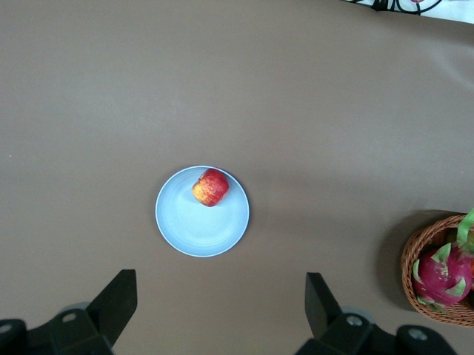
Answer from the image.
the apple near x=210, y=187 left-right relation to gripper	left
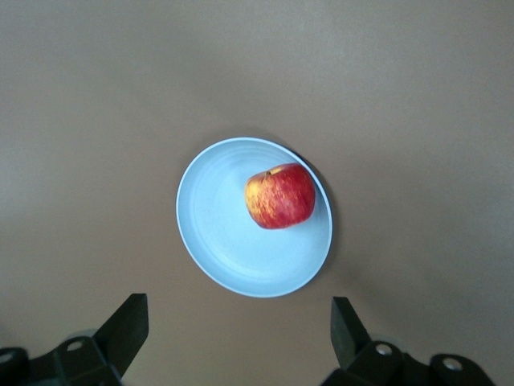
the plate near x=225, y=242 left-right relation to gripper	left
